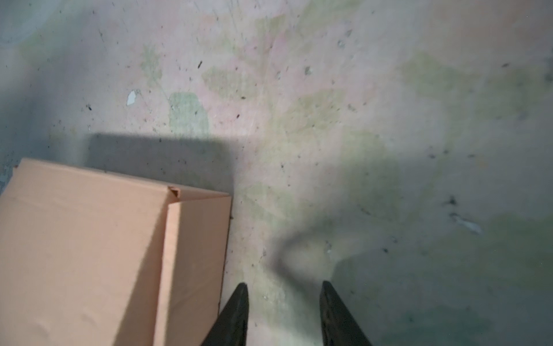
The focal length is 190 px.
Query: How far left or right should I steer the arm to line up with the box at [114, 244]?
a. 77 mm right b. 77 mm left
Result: b
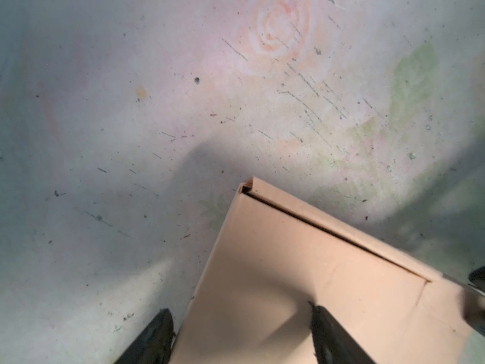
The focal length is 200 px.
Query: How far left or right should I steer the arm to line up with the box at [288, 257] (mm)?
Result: 19 mm right
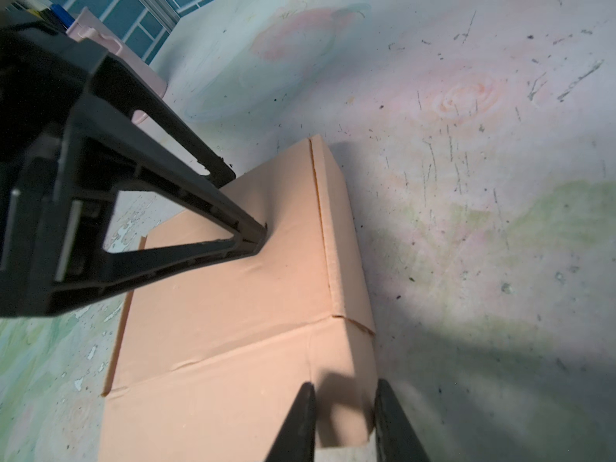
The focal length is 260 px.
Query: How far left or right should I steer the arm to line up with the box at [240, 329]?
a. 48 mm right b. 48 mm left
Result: b
